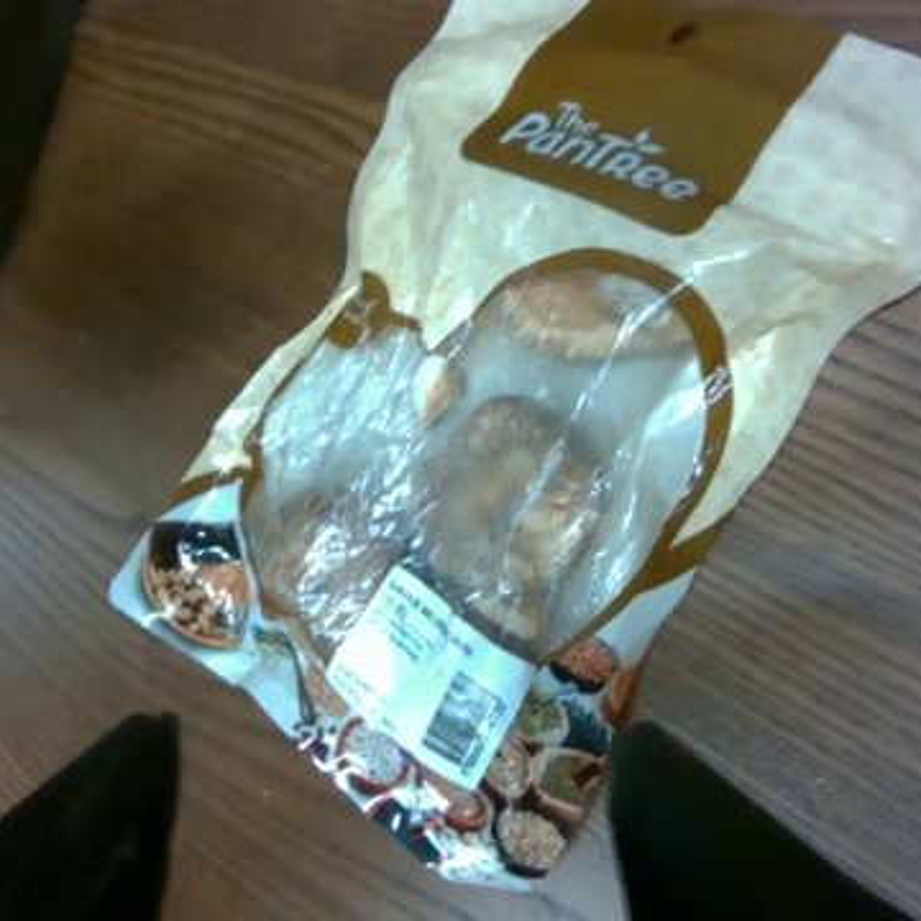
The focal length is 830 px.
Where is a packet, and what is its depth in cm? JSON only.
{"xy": [666, 182], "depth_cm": 19.0}
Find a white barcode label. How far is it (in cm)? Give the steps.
Pixel: (420, 674)
Edges: (358, 624), (502, 731)
Apparent size = sqrt((502 - 358)^2 + (731 - 624)^2) = 179 px
Actual size: about 4.5 cm
Distance = focal length * actual size / apparent size = 830 * 4.5 / 179 = 20.9 cm
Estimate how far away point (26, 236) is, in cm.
35.2
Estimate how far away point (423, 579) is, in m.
0.209
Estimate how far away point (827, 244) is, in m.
0.178
